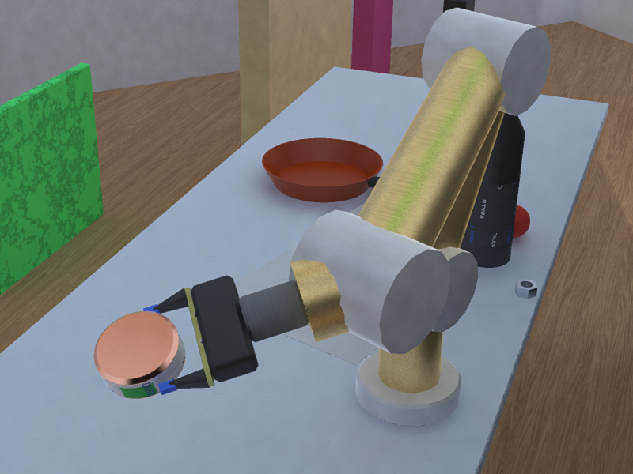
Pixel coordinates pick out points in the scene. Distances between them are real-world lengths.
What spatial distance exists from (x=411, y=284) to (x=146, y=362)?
26.3 centimetres

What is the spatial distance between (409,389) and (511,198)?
46.5 centimetres

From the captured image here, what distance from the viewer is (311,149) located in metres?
2.110

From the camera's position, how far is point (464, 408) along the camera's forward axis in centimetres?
138.5

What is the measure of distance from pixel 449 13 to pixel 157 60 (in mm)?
3420

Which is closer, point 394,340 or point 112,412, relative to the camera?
point 394,340

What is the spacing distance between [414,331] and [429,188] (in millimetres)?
157

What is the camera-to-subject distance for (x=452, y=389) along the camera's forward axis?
1.364 m

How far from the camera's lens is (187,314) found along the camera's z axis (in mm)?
1586

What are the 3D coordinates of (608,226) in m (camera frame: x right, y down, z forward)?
(0.972, -0.036, 3.385)

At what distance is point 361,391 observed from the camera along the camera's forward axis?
1.369m

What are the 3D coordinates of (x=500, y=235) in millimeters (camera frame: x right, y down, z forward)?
(308, -3, 1703)

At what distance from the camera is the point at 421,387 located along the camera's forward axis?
1354 mm

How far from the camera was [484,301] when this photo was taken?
163.3 centimetres

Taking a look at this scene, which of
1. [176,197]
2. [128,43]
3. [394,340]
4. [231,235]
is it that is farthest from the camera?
[128,43]

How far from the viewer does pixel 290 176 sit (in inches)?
80.34

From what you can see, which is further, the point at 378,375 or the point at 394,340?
the point at 378,375
